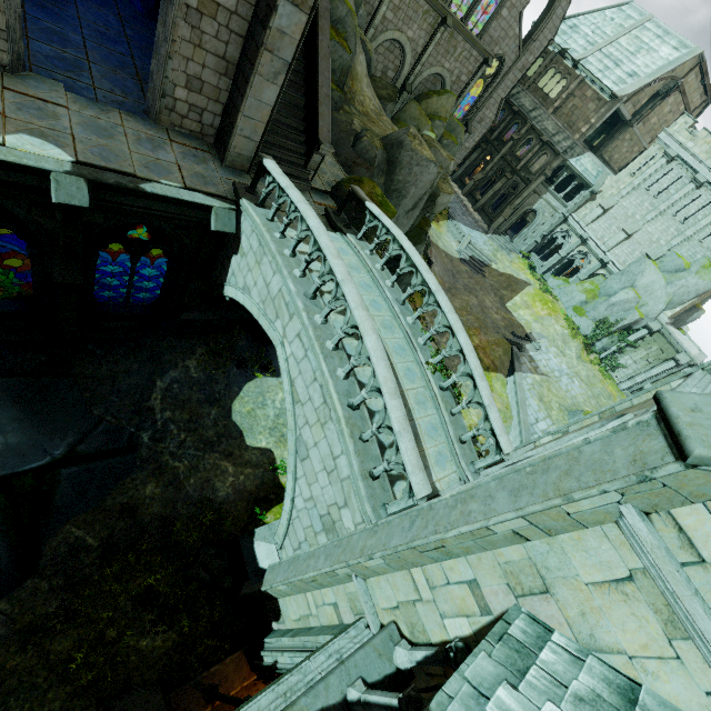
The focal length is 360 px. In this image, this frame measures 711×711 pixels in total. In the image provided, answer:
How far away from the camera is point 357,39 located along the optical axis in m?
16.3

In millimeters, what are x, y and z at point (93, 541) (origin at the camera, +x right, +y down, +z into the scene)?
(-6784, 4825, 9219)

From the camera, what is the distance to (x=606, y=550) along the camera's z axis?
3590mm

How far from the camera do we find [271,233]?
873 centimetres

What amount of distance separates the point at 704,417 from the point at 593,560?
187cm

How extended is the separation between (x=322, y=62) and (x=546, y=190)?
3373 cm

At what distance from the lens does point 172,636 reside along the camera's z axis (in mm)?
8758

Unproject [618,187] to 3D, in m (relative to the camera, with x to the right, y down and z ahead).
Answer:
(25.41, -16.27, 34.38)

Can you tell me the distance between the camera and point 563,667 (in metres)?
3.58

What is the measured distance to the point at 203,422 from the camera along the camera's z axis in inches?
485

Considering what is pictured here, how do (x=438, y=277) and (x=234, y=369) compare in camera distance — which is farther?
(x=438, y=277)

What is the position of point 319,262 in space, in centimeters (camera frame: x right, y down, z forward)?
(-98, -251, 962)

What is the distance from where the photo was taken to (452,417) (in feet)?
29.3

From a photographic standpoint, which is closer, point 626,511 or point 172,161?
point 626,511

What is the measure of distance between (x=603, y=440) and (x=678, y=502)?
710 mm

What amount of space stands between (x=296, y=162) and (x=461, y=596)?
40.9 ft

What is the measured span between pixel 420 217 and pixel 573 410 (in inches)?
715

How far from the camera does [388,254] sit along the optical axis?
10219 millimetres

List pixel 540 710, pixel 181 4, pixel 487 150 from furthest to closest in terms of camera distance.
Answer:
pixel 487 150
pixel 181 4
pixel 540 710

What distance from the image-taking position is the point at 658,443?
119 inches

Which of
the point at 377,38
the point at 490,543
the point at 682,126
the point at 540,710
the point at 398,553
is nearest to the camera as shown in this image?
the point at 540,710

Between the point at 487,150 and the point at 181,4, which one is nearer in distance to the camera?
the point at 181,4

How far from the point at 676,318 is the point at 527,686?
4310 cm
